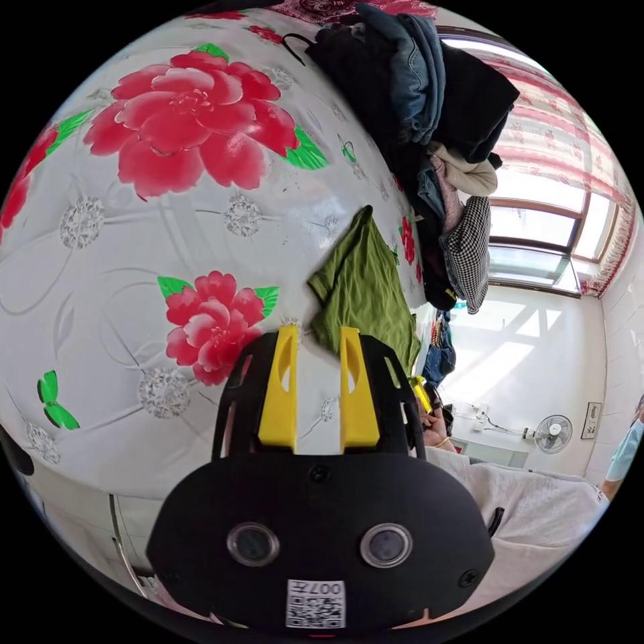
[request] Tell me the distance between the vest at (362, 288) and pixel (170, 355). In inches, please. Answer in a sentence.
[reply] The vest at (362, 288) and pixel (170, 355) are 9.9 in apart.
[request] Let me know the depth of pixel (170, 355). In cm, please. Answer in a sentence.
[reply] In this image, the depth of pixel (170, 355) is roughly 9.7 cm.
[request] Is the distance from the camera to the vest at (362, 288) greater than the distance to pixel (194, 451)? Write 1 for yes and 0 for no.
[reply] 1
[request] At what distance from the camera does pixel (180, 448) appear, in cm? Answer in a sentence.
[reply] The distance from the camera to pixel (180, 448) is 9.6 cm.
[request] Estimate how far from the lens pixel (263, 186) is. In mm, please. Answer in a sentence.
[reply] Pixel (263, 186) has a depth from the camera of 133 mm.
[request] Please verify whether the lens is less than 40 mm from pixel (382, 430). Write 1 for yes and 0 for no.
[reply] 0
